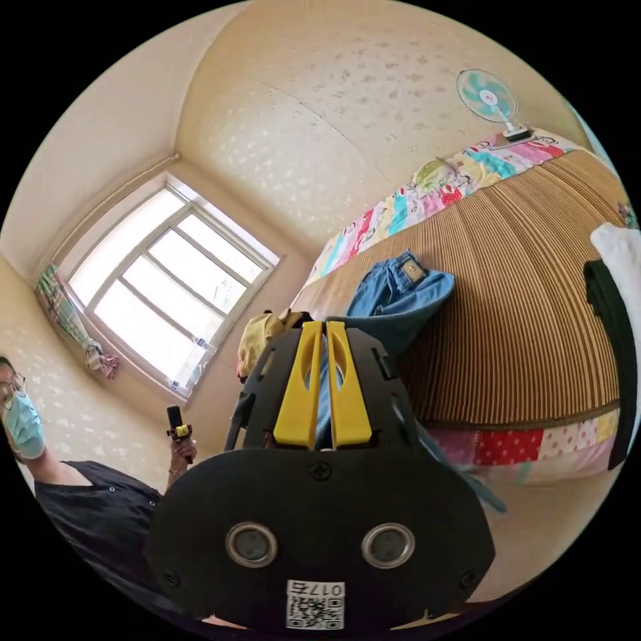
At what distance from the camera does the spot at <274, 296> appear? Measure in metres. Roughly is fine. 1.83 metres
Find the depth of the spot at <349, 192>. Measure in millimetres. 1319 millimetres
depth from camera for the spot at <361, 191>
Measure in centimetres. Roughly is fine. 127 centimetres
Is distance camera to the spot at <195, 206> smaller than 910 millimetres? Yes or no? No
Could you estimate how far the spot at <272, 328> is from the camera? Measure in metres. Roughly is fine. 0.69 metres
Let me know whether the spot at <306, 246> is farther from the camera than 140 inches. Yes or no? No
